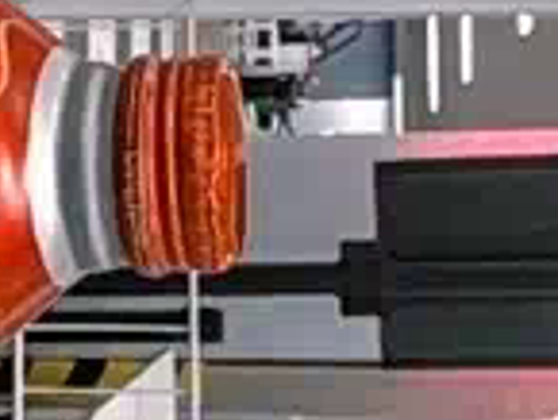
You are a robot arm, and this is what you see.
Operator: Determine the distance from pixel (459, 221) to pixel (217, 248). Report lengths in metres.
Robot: 1.19 meters
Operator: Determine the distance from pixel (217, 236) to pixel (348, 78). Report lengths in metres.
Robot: 9.30 meters
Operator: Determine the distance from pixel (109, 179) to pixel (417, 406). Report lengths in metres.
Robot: 1.95 meters
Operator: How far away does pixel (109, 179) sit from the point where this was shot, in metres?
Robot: 0.14 meters
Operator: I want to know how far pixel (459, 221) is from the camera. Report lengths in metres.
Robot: 1.30 meters
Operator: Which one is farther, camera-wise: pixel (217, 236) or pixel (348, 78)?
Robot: pixel (348, 78)
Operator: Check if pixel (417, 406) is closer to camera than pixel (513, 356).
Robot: no
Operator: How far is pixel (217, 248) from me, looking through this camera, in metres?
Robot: 0.14 meters
